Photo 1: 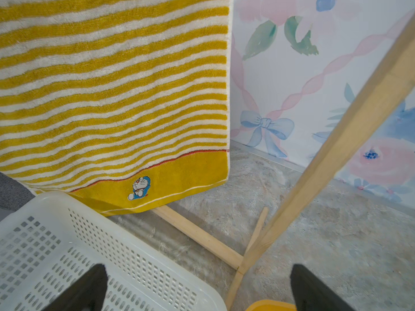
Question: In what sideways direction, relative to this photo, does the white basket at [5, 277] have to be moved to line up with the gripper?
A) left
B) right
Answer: B

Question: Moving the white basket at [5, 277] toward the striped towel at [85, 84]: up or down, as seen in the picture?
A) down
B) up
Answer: B

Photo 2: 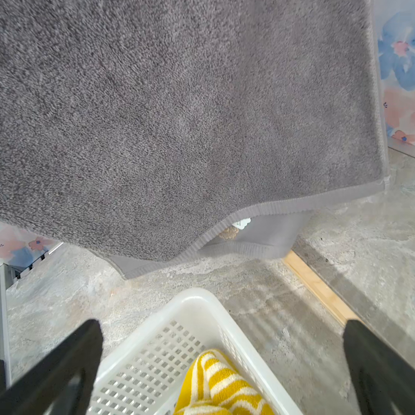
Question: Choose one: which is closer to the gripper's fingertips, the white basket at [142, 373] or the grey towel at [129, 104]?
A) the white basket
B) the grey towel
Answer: B

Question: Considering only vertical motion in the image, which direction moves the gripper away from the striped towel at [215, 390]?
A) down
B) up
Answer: B

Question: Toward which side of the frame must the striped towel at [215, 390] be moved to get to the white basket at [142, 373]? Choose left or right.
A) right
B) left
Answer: B

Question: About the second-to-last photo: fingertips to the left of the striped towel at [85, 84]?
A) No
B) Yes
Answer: A

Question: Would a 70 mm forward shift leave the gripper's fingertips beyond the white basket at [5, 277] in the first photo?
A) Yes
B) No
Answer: B

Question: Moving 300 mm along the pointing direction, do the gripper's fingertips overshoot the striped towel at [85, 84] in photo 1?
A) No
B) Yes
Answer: B

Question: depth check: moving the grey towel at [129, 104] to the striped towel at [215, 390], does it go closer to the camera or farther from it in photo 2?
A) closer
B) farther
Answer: B

